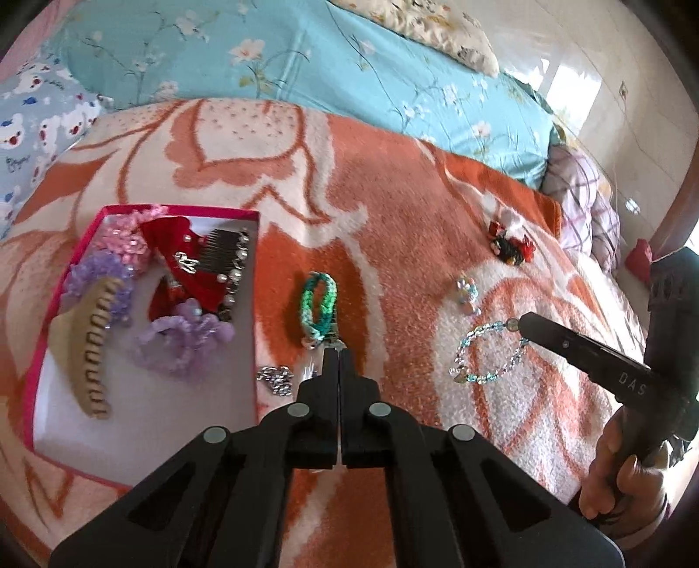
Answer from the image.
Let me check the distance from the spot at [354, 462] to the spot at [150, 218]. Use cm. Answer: roughly 28.9 centimeters
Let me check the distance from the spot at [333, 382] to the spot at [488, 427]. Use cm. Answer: roughly 20.3 centimeters
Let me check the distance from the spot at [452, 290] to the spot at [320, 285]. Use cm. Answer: roughly 16.7 centimeters
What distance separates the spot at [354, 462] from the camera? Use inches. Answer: Close to 2.6 inches.
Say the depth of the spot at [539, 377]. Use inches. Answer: Approximately 9.6 inches.
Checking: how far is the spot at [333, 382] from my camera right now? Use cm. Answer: It's 9.6 centimeters away.
